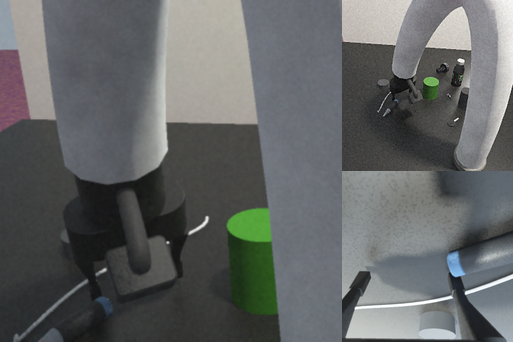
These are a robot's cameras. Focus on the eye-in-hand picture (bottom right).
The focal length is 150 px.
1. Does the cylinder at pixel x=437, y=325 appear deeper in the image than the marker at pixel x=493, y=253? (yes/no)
yes
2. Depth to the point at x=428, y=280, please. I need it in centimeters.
roughly 14.5 cm
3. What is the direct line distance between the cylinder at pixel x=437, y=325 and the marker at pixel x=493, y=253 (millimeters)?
roughly 121 mm
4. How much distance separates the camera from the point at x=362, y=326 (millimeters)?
roughly 249 mm
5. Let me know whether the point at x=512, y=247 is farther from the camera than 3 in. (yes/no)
yes
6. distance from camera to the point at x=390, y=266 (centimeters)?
roughly 13.4 cm
